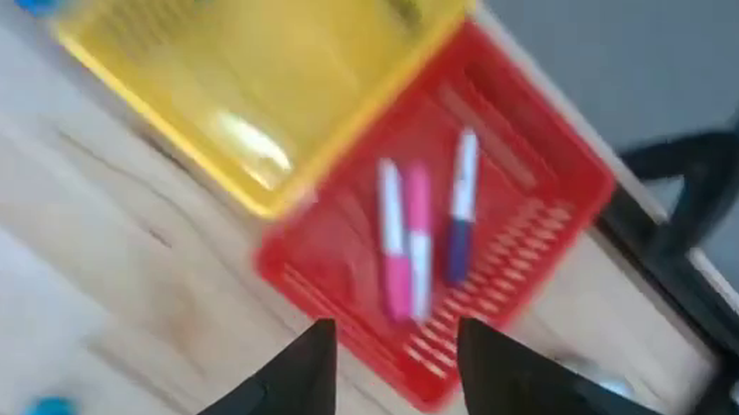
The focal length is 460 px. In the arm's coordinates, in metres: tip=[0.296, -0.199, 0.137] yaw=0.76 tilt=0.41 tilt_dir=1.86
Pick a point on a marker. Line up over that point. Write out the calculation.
Marker: pixel (466, 161)
Where the gripper would land: (322, 288)
Error right in the picture: about 0.081 m
Error up in the picture: about 0.072 m
Picture right, in the arm's axes = (cos(yaw), sin(yaw)) = (cos(0.76), sin(0.76)) = (0.725, 0.689)
Picture up, in the arm's axes = (-sin(yaw), cos(yaw)) = (-0.689, 0.725)
Move = error right * picture right + error up * picture up = 0.081 * (0.725, 0.689) + 0.072 * (-0.689, 0.725) = (0.009, 0.108) m
Target = tip + move = (0.296, -0.199) + (0.009, 0.108) = (0.305, -0.091) m
Length of the move = sqrt(0.009^2 + 0.108^2) = 0.108 m
Already lined up (within 0.02 m)? 0.108 >= 0.02, so no
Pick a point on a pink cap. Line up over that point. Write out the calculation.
Pink cap: pixel (415, 176)
Where the gripper would land: (322, 288)
Error right in the picture: about 0.052 m
Error up in the picture: about 0.062 m
Picture right, in the arm's axes = (cos(yaw), sin(yaw)) = (cos(0.76), sin(0.76)) = (0.725, 0.689)
Picture up, in the arm's axes = (-sin(yaw), cos(yaw)) = (-0.689, 0.725)
Move = error right * picture right + error up * picture up = 0.052 * (0.725, 0.689) + 0.062 * (-0.689, 0.725) = (-0.005, 0.081) m
Target = tip + move = (0.296, -0.199) + (-0.005, 0.081) = (0.291, -0.118) m
Length of the move = sqrt((-0.005)^2 + 0.081^2) = 0.081 m
Already lined up (within 0.02 m)? 0.081 >= 0.02, so no
